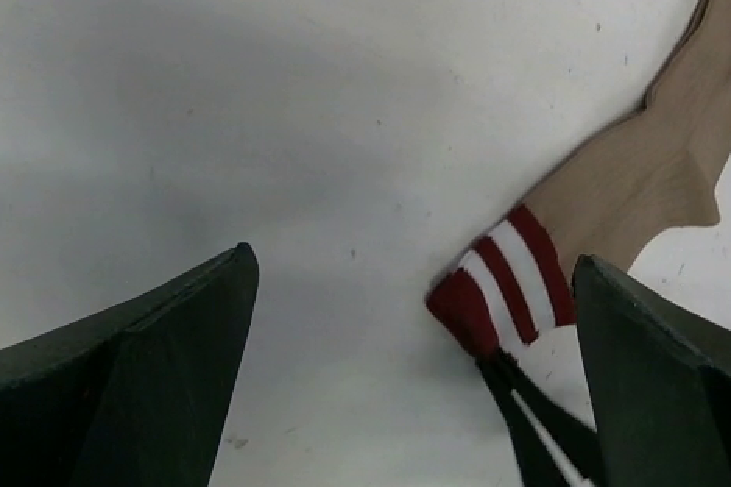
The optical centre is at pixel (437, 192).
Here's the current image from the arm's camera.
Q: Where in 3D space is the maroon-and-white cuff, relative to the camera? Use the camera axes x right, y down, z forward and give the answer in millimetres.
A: (32, 44, 276)
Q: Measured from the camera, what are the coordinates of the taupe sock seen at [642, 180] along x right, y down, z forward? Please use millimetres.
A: (105, -6, 311)
